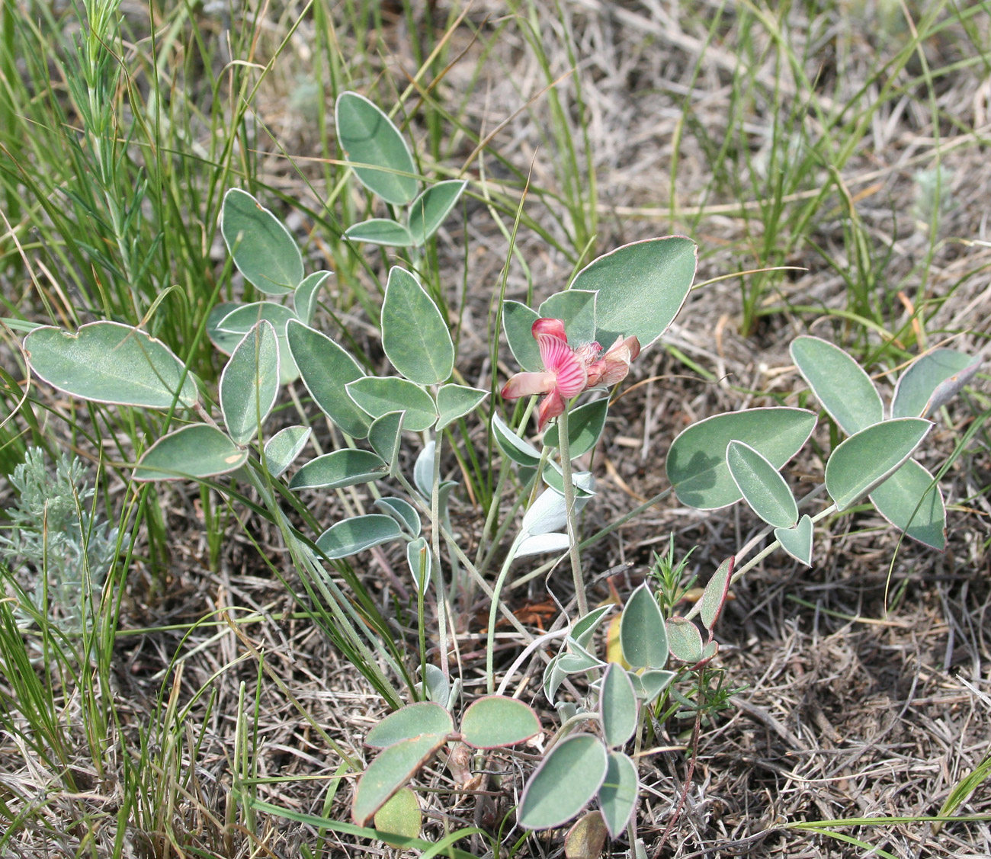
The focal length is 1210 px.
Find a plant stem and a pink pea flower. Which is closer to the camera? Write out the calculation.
Plant stem: pixel (437, 558), depth: about 23.3 cm
Pink pea flower: pixel (569, 369), depth: about 20.9 cm
Compare the depths: 20.9 < 23.3
Closer to the camera: pink pea flower
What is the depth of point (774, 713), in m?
0.25
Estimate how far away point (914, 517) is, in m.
0.23
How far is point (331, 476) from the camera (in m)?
0.23
